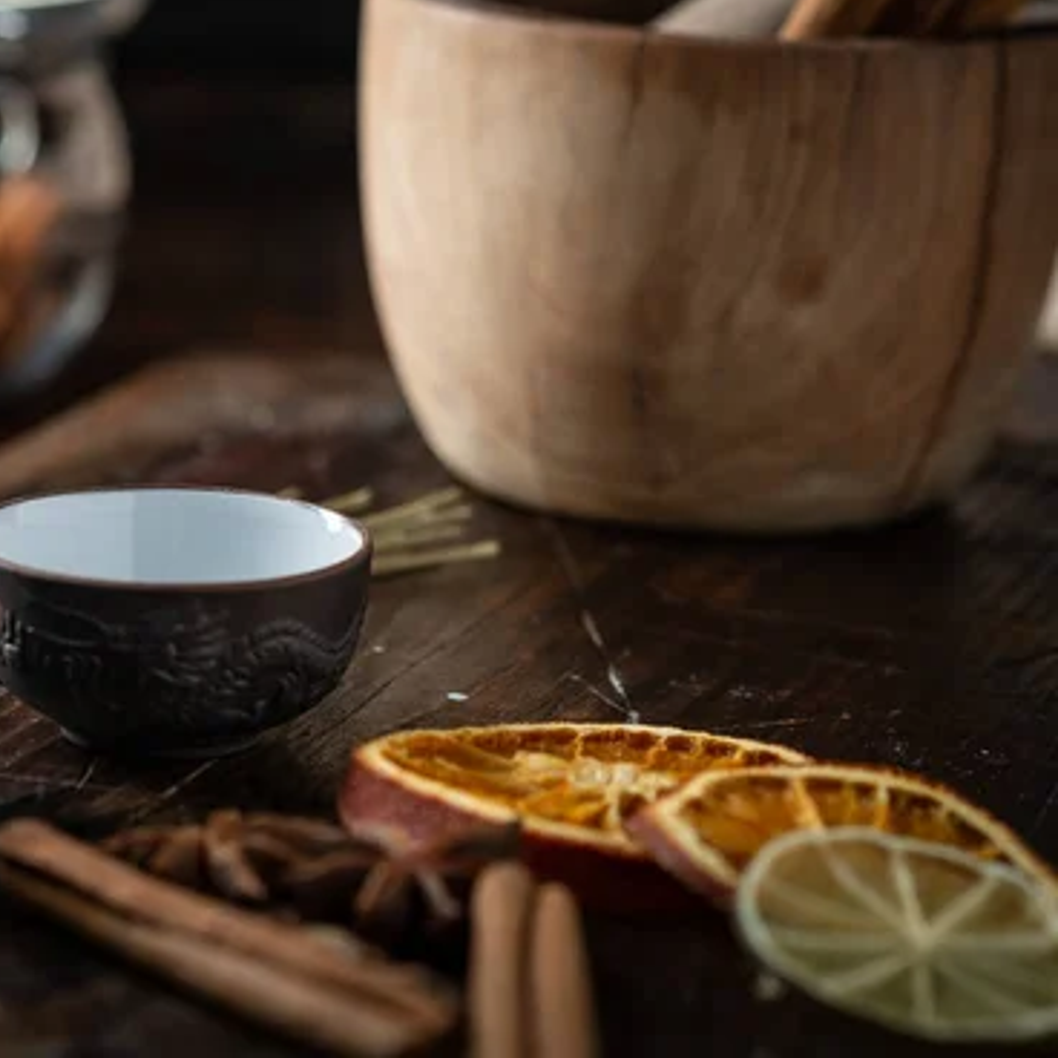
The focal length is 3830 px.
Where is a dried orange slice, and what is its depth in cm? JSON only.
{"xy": [541, 792], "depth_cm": 60.4}
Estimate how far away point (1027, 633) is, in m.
0.705
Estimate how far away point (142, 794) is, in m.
0.613
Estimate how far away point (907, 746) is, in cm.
64.6
